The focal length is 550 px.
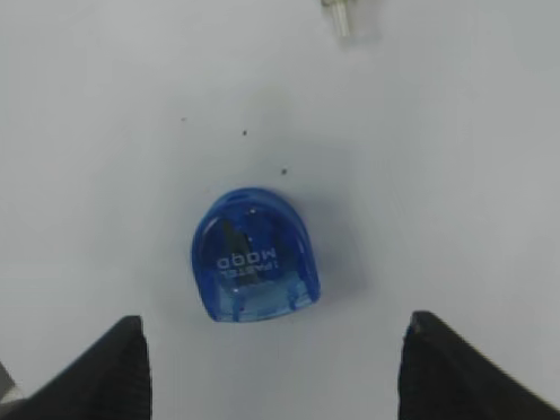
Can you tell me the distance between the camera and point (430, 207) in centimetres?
17.8

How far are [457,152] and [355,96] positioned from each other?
0.120 ft

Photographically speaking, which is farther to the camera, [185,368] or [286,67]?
[185,368]

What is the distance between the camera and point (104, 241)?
18.6 cm

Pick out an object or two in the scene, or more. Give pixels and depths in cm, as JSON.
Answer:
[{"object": "blue pencil sharpener", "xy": [254, 255], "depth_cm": 16.5}]

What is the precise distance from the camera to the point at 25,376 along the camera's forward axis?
20.0 cm

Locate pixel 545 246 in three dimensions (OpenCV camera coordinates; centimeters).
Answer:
(8.5, 1.2, 17.9)

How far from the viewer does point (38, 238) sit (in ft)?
0.614

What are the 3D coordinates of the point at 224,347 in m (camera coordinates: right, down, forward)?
(-0.020, 0.048, 0.193)

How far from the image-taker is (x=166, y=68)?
0.171m

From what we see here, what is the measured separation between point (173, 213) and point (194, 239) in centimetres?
2.1

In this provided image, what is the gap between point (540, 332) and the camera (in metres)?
0.186

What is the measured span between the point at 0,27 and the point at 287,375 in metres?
0.146

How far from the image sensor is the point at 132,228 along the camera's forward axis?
18.4 cm

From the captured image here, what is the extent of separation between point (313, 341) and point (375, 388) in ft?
0.092

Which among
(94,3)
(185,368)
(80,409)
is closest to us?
(80,409)

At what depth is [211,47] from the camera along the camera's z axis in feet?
0.554

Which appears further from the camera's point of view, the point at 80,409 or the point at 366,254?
the point at 366,254
